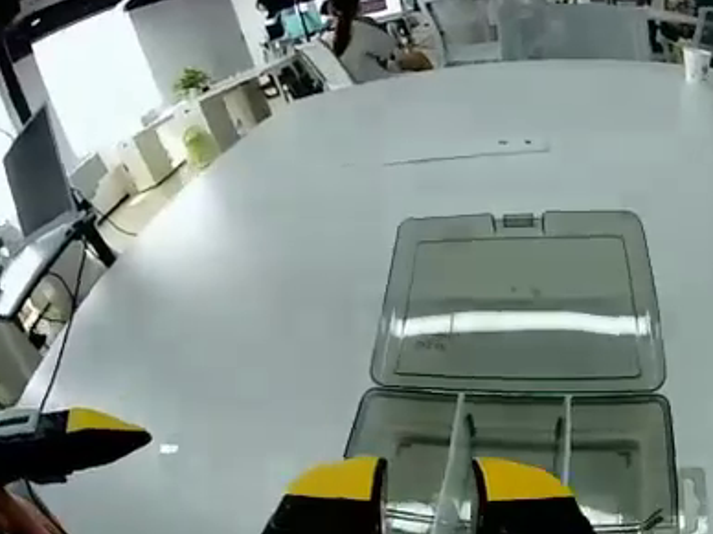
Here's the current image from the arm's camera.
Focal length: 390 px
From this vantage point, how far off is the surface at (x=480, y=167)? No need to be exact.
Around 455 millimetres.
Find the distance between the surface at (x=230, y=109) and the camera. No need to be exact.
It's about 3953 millimetres away.
What depth does the camera see the surface at (x=599, y=272) at? No need to be exact.
Its depth is about 197 millimetres.
How far away does the surface at (x=475, y=85) sit from the point where this was shot? No need to be exact.
About 765 millimetres.
Between the surface at (x=230, y=109) and the surface at (x=599, y=272), what's the distance? No need to be exact.
Roughly 4448 millimetres.
